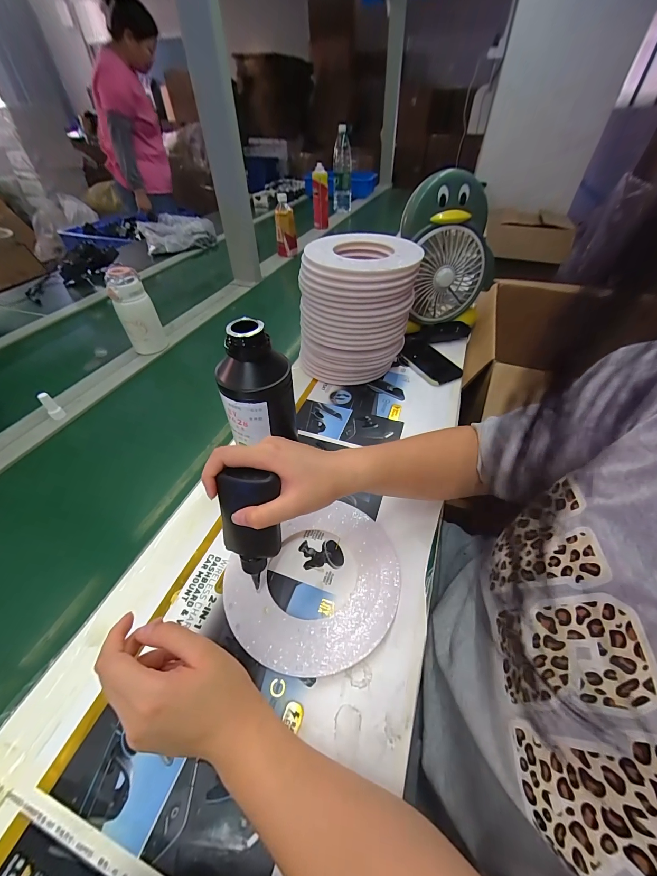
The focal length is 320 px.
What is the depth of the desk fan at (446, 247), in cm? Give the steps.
Endpoints: (449, 167), (466, 323)
Actual size ~ 34.3 cm
Size in pixels = sqrt((466 - 449)**2 + (323 - 167)**2) = 157 px
Depth = focal length * actual size / size in pixels = 320 * 34.3 / 157 = 69.9 cm
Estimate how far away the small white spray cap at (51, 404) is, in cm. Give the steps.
Endpoints: (39, 392), (62, 419)
Actual size ~ 6.2 cm
Size in pixels = sqrt((62 - 39)**2 + (419 - 392)**2) = 35 px
Depth = focal length * actual size / size in pixels = 320 * 6.2 / 35 = 56.7 cm
